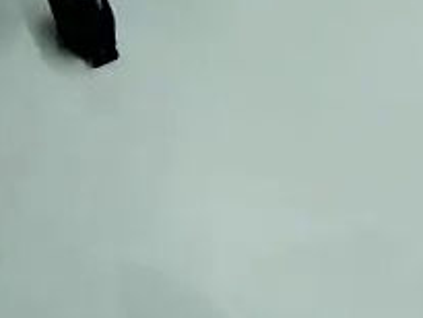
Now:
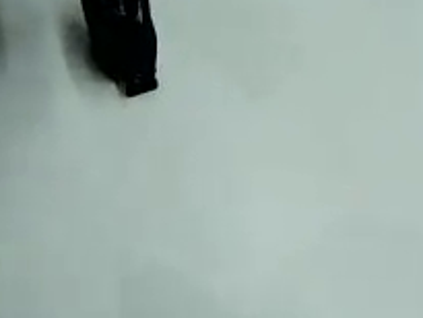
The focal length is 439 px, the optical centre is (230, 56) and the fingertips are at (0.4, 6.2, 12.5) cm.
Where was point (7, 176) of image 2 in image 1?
out of view
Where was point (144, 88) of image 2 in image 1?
[108, 59]
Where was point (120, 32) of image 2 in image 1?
[82, 18]
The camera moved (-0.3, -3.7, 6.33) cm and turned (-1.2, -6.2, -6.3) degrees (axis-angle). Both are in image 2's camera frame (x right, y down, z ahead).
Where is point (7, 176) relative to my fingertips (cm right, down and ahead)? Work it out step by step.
In image 1: out of view, so can't triangulate
Estimated depth ≈ 24.4 cm
Right of the camera ≈ -14.1 cm
Down from the camera ≈ 7.6 cm
From the fingertips = (right, down, depth) - fingertips = (-14.1, 7.6, 24.4) - (0.4, 6.2, 12.5) = (-14.5, 1.4, 11.9) cm
Between the fingers? no
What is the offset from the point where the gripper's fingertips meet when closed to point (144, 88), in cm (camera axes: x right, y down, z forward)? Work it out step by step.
In image 1: (108, 59)
Lens distortion: small
With the camera's turn undone = (108, 59) rotated by (1.2, 6.2, 6.3) degrees = (159, 39)
Shift in y = 39 - 88 = -49 px
Pixels from centre = 39 - 56 = -17 px
Depth = (focal length × move down - pixels from centre × move ahead) / shift = (439 × (-3.7) - (-17) × 6.33) / (-49) = (-1624.3 - (-107.61)) / (-49) = -1516.69 / (-49) = 31.0 cm
Right of the camera = (x - centre x) × depth / focal length = (144 - 230) × 31.0 / 439 = -6.1 cm
Down from the camera = (y - centre y) × depth / focal length = (88 - 56) × 31.0 / 439 = 2.3 cm
From the fingertips = (right, down, depth) - fingertips = (-6.1, 2.3, 31.0) - (0.4, 6.2, 12.5) = (-6.5, -3.9, 18.5) cm
Between the fingers? no
